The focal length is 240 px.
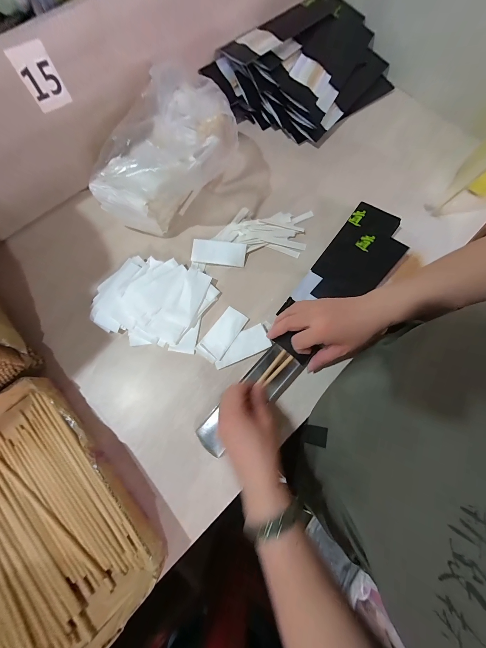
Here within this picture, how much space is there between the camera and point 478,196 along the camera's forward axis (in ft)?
1.499

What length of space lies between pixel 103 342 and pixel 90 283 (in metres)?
0.116

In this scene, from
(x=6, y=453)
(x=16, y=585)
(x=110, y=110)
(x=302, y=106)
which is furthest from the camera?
(x=302, y=106)

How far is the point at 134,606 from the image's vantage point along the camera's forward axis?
0.271 metres

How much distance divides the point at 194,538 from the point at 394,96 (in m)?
0.935

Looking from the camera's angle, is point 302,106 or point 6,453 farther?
point 302,106

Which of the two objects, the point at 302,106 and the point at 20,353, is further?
the point at 302,106

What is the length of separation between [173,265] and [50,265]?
0.787 feet

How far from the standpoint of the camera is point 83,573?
0.996 feet

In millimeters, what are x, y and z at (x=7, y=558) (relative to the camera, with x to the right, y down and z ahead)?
(-299, 298, 302)

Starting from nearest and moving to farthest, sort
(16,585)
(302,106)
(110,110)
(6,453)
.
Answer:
(16,585) → (6,453) → (110,110) → (302,106)

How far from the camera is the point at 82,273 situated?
0.444 metres

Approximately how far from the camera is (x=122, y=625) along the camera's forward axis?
26.1 cm

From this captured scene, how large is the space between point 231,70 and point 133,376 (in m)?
0.622

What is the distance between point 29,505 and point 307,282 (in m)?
0.522

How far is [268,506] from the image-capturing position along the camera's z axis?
0.834 feet

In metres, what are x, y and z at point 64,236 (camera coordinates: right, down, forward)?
(-0.347, -0.170, 0.462)

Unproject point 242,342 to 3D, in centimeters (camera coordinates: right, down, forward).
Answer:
(-0.1, 3.1, 39.8)

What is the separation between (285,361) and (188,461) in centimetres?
20.9

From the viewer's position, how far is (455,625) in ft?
0.415

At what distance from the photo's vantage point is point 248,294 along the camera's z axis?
437 mm

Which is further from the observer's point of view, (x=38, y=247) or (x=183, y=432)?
(x=38, y=247)

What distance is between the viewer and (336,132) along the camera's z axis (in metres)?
0.517
